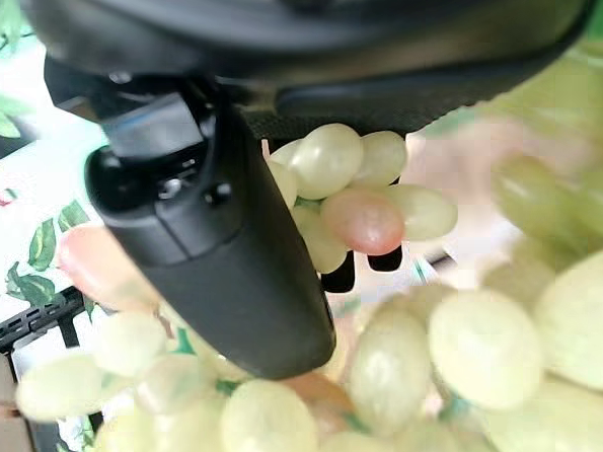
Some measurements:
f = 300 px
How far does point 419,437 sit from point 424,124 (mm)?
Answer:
92 mm
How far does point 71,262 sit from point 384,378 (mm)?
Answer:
99 mm
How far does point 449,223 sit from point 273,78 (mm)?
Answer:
90 mm
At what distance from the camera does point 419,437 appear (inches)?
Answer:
3.1 in
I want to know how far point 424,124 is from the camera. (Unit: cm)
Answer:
10.2 cm
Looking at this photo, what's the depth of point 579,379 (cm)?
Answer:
6.6 cm
